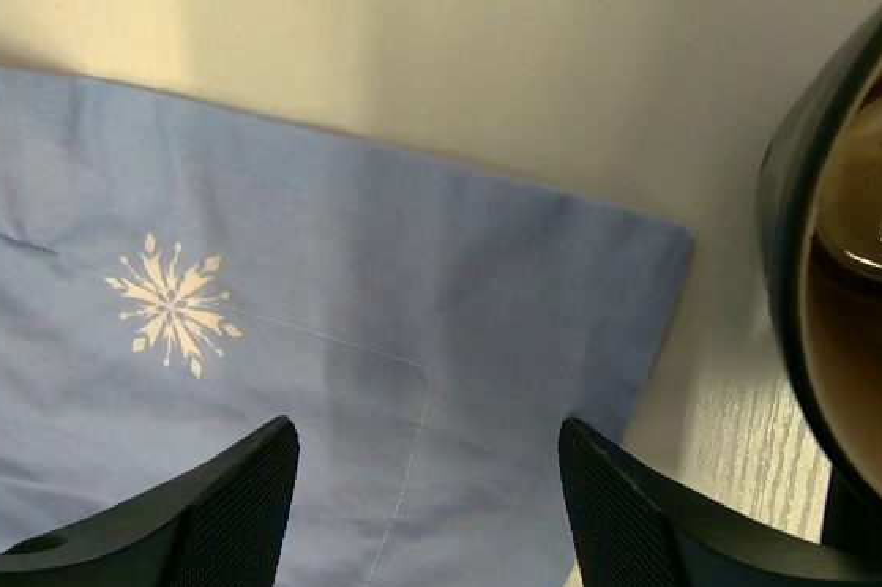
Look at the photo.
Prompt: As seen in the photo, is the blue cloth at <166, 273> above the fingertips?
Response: Yes.

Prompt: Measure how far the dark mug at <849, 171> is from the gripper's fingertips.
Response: That's about 4.0 inches.

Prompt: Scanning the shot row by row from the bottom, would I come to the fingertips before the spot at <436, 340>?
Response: Yes.

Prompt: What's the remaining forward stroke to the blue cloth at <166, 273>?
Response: 1.6 inches.

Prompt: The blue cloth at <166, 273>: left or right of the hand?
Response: Easy: left.

